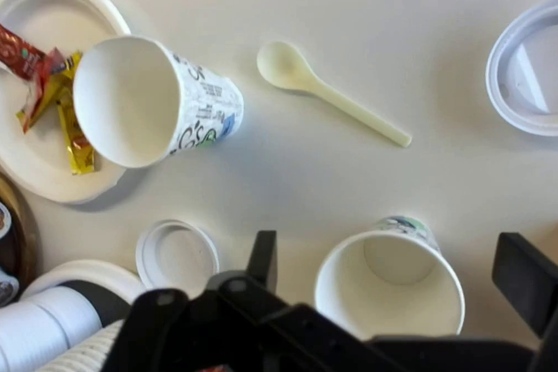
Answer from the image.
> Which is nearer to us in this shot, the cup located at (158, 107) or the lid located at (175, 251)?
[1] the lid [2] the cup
2
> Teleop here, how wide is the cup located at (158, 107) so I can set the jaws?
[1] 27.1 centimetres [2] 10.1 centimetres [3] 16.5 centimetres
2
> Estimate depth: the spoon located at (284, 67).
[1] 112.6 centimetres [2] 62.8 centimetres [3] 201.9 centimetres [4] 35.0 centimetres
4
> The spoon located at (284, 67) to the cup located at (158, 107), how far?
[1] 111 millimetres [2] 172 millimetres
1
